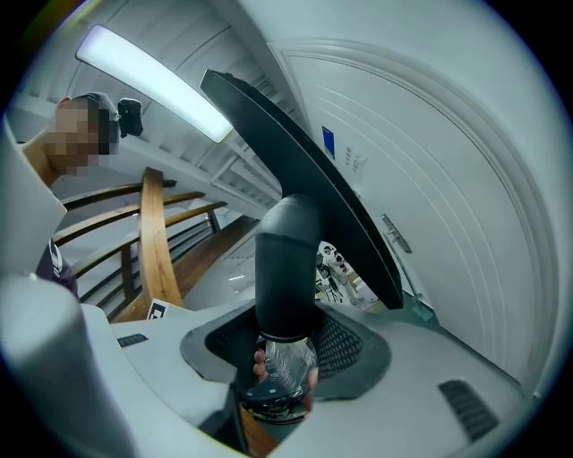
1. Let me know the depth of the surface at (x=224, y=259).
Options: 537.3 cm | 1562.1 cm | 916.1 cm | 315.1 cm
315.1 cm
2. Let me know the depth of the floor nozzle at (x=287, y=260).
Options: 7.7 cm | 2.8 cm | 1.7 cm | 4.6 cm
7.7 cm
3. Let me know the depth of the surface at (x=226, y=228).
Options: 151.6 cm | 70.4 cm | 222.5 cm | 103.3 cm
151.6 cm
